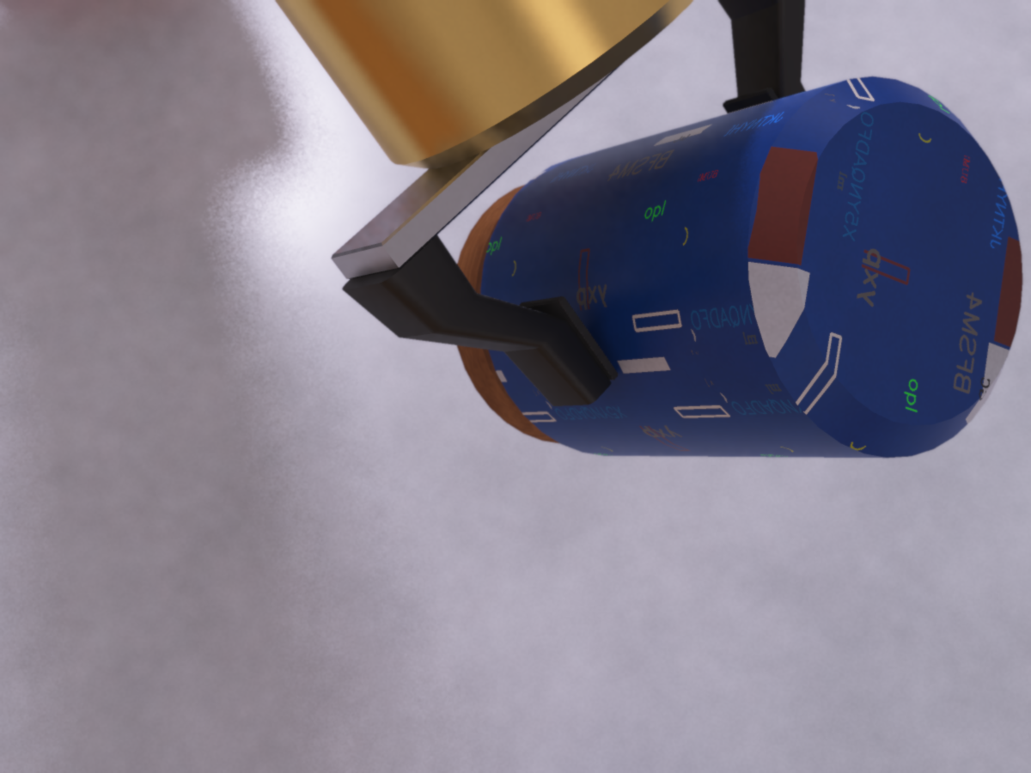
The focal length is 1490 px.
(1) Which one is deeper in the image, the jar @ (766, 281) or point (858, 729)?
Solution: Of point (858, 729) and the jar @ (766, 281), the more distant from the viewpoint is point (858, 729).
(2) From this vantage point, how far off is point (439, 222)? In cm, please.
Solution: The camera sees point (439, 222) at a depth of 27.6 centimeters.
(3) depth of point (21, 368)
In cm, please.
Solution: The z-distance from the camera to point (21, 368) is 54.3 centimeters.
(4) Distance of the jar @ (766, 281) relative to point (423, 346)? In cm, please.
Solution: Measured in 3D, the distance from point (423, 346) to the jar @ (766, 281) is 29.7 centimeters.
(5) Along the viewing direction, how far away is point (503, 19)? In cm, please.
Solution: The camera is separated from point (503, 19) by 26.2 centimeters.
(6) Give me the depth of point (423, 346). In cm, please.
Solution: Point (423, 346) lies at roughly 54.8 centimeters from the camera.
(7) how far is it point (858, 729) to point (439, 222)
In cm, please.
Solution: Measured point to point, point (858, 729) and point (439, 222) are 27.2 centimeters apart.
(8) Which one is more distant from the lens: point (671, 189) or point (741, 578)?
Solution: As for point (671, 189) and point (741, 578), the farther away is point (741, 578).
